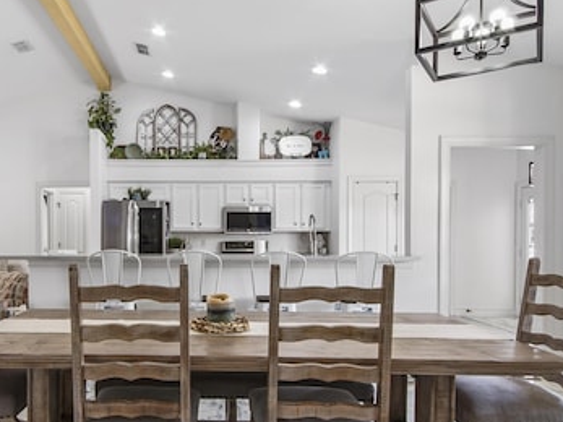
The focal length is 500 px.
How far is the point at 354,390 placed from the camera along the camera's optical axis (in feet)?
8.23

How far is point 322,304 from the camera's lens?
13.4 feet

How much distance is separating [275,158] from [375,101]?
160cm

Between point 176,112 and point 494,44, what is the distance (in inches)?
196

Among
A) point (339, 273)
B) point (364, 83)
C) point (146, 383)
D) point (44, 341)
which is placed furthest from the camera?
point (364, 83)

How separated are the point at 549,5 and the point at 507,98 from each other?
110 cm

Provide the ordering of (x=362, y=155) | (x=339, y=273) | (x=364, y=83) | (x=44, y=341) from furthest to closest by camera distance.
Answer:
(x=362, y=155) → (x=364, y=83) → (x=339, y=273) → (x=44, y=341)

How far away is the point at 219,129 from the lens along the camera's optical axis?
6758 mm

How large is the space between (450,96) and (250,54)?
1.80 meters

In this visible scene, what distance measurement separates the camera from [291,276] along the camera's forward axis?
13.4ft

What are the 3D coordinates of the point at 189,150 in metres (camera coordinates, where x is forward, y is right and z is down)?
(6.69, -1.26, -0.82)

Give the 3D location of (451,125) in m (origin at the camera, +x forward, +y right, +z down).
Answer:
(4.39, 1.33, -0.68)

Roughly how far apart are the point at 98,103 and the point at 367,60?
12.5ft

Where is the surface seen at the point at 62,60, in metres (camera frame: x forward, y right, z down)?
(5.92, -2.70, -1.86)

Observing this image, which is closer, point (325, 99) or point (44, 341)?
point (44, 341)

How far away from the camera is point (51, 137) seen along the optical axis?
6712 millimetres

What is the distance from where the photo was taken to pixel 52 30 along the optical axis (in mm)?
5127

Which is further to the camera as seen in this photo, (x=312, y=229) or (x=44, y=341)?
(x=312, y=229)

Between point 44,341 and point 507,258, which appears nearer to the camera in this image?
point 44,341

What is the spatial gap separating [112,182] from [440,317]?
470 centimetres

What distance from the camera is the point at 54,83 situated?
652cm

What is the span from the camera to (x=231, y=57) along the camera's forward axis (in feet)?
16.6

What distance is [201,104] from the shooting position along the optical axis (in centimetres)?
689
